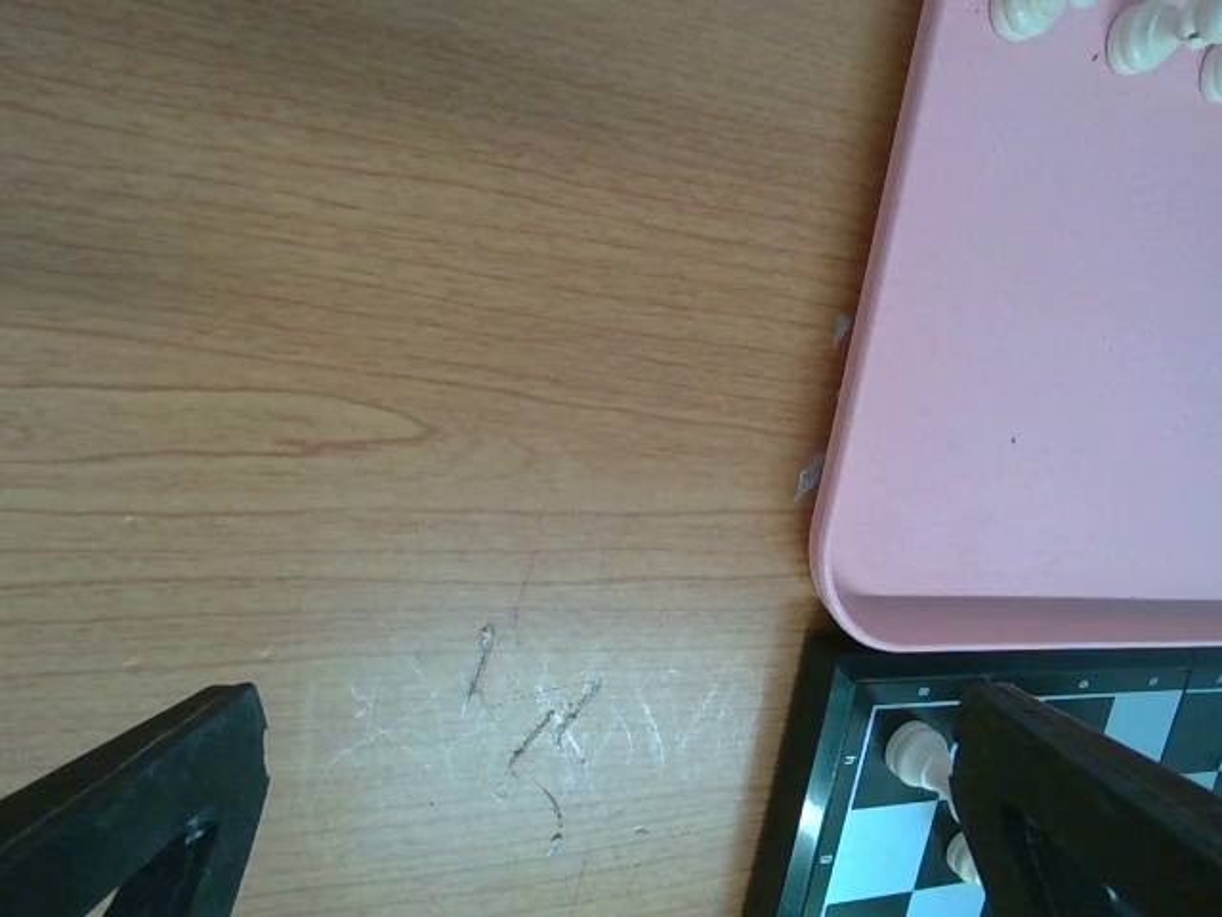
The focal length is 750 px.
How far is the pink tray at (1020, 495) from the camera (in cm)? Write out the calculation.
Actual span ≈ 16.3 cm
Opposite edges: (1016, 44), (1016, 646)
Apparent span = 646 − 44 = 602 px
Depth = focal length × actual span ÷ apparent span = 750 × 16.3 ÷ 602 = 20.3 cm
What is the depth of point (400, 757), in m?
0.179
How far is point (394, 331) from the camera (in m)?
0.156
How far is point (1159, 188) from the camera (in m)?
0.208
